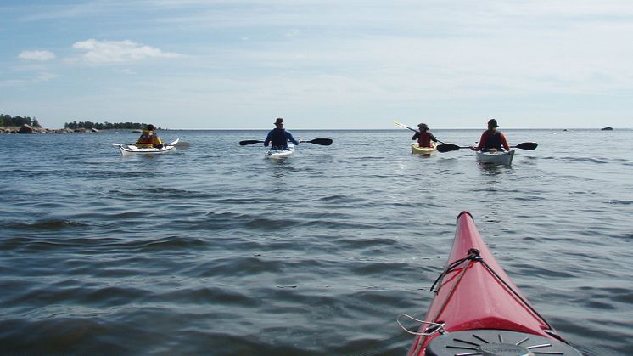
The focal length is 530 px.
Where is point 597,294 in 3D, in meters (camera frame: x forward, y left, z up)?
(4.50, -2.37, -0.98)

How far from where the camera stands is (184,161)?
20.4 metres

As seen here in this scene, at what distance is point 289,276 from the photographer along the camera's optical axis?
16.6 feet

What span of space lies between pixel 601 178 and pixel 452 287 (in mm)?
12547

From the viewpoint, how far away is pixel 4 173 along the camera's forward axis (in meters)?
15.6

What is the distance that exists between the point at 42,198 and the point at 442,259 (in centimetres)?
805

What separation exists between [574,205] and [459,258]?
259 inches

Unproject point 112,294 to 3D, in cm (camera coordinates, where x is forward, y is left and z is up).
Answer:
(451, 173, -98)

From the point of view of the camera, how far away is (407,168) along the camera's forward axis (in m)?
17.2

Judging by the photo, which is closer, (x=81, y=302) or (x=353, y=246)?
(x=81, y=302)

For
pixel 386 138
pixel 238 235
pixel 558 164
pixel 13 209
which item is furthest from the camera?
pixel 386 138

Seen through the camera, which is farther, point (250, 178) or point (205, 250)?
point (250, 178)

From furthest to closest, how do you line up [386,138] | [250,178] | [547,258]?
[386,138]
[250,178]
[547,258]

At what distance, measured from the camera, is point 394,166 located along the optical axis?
1870cm

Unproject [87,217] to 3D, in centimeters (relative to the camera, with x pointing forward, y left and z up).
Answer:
(817, 351, -60)

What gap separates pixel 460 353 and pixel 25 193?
10.9 meters

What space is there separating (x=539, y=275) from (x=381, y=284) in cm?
154

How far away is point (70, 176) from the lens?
14.7 meters

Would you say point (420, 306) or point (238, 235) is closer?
point (420, 306)

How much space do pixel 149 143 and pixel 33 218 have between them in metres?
15.7

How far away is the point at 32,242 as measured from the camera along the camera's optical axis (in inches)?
250

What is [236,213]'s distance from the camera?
8.53 m

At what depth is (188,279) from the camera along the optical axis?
4934mm
